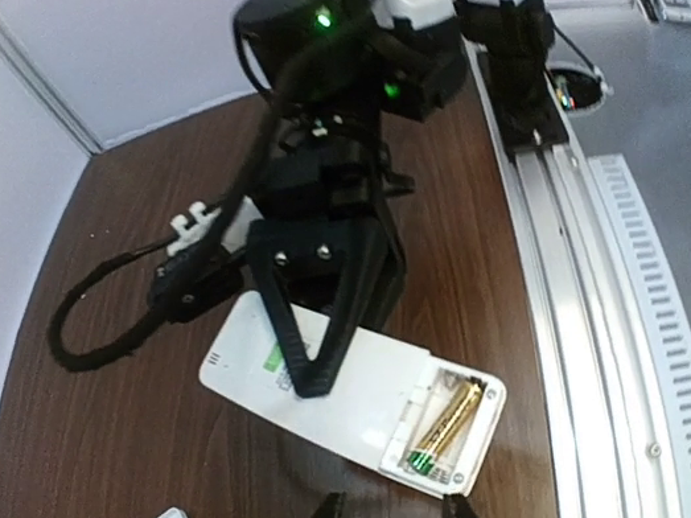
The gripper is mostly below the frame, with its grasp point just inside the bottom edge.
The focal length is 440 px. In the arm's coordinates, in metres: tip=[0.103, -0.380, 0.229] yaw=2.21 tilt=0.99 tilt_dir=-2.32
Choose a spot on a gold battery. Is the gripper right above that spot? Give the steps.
Gold battery: pixel (463, 406)
Spot straight below the gripper: (480, 516)
Gap right in the picture ≈ 0.008 m (measured in the arm's xy plane; from this camera angle, the point appears left of the landing spot)
Gap up in the picture ≈ 0.043 m
Picture right, in the arm's axes = (cos(yaw), sin(yaw)) = (cos(2.21), sin(2.21)) = (-0.597, 0.803)
Picture up, in the arm's axes = (-sin(yaw), cos(yaw)) = (-0.803, -0.597)
Move = gap right × picture right + gap up × picture up = 0.008 × (-0.597, 0.803) + 0.043 × (-0.803, -0.597) = (-0.039, -0.019) m
Target = tip + move = (0.103, -0.380) + (-0.039, -0.019) = (0.064, -0.399) m
Distance to move = √((-0.039)² + (-0.019)²) = 0.043 m
Lined up (within 0.02 m)? 0.043 ≥ 0.02, so no
